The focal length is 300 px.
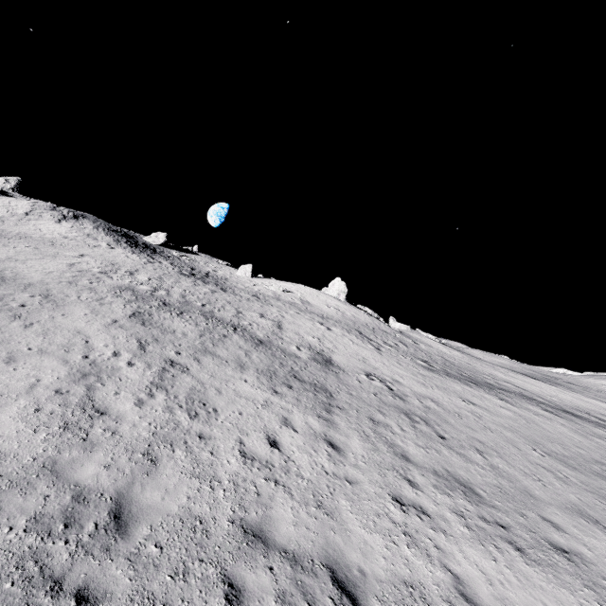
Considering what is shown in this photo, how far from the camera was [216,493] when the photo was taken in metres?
6.48

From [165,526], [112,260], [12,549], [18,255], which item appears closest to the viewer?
[12,549]

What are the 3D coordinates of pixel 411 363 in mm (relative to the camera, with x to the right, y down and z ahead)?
(8621, 4781, 24094)

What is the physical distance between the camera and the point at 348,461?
889cm

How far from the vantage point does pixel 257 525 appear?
598 centimetres

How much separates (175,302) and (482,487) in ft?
63.6

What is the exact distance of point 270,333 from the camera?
20.2 meters

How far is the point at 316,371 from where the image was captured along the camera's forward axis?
51.2 feet

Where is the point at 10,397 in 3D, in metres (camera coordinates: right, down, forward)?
(-7.26, 2.34, 7.53)

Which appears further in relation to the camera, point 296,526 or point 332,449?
point 332,449

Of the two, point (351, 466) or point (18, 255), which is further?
point (18, 255)

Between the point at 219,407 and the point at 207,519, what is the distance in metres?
4.20

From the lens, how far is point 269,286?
40.5 m

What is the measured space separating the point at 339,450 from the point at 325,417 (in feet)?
6.13

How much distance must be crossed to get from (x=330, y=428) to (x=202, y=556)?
6.00m

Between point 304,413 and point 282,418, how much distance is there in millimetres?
1079

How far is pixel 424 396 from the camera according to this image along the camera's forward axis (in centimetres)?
1644

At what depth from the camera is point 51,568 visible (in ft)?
14.0

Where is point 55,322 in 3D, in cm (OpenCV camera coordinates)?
(-1025, 80, 1254)

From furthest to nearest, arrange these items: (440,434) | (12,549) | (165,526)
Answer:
(440,434) > (165,526) > (12,549)

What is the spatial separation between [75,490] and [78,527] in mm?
872

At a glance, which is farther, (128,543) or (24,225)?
(24,225)

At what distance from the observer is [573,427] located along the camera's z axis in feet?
60.8
